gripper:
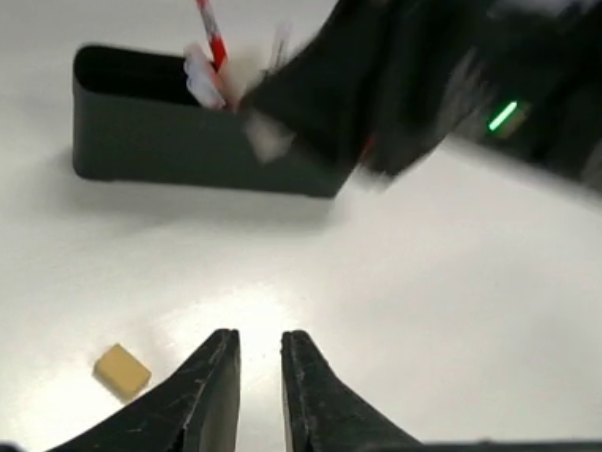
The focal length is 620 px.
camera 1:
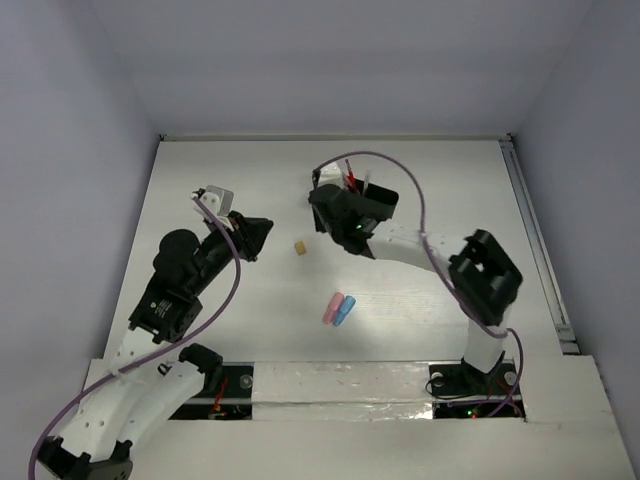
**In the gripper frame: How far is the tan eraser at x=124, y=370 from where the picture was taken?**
~40.0 cm

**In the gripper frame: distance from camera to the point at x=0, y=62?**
~52.5 cm

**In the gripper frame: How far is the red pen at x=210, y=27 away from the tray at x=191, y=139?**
~8.0 cm

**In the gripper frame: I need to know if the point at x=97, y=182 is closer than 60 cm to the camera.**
Yes

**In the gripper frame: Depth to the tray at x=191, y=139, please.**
~46.2 cm

